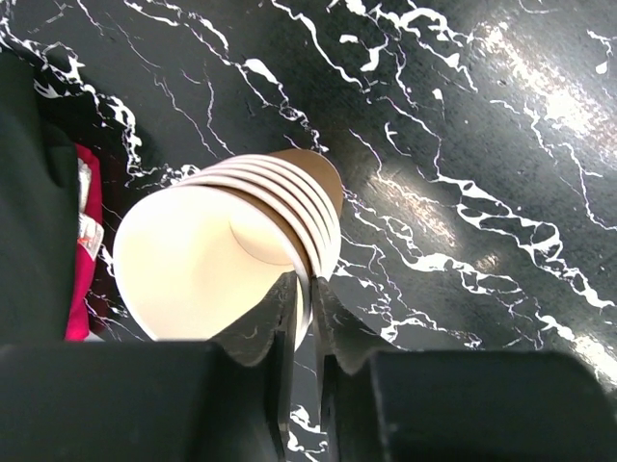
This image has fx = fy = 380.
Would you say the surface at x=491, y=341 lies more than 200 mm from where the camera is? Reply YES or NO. YES
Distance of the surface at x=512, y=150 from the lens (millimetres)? 245 mm
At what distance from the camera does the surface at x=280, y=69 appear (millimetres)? 261 mm
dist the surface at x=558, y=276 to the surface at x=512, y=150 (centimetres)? 10.0 cm
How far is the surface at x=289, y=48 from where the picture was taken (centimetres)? 25.5 cm
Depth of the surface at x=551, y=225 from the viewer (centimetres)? 25.7 cm
